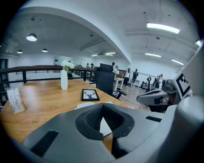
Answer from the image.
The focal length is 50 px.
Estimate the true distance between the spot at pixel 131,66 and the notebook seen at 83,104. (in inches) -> Best guess: 216.5 in.
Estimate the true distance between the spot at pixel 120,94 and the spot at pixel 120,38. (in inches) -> Best guess: 102.5 in.
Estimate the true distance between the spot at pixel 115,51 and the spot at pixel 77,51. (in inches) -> Best guess: 181.3 in.
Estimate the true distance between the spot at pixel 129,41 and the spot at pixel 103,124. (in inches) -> Best guess: 171.5 in.
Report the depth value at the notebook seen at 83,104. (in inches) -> Maybe 11.8 in.
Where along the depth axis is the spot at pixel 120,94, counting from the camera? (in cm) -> 100.4 cm.
